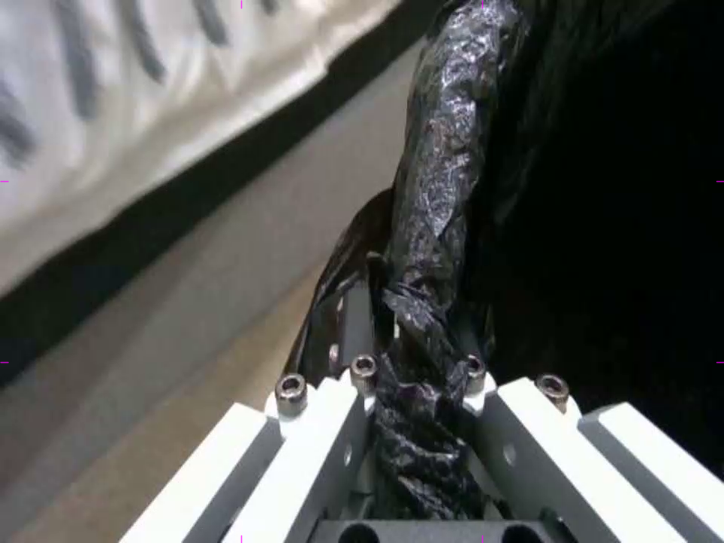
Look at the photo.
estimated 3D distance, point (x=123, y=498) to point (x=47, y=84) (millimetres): 361
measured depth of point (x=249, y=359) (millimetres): 542
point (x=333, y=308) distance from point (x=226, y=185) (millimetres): 354
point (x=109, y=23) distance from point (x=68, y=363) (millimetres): 289
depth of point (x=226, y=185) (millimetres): 441
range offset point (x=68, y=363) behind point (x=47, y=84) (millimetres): 174
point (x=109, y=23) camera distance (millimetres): 246
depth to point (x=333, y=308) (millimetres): 135
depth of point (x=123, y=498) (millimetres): 428
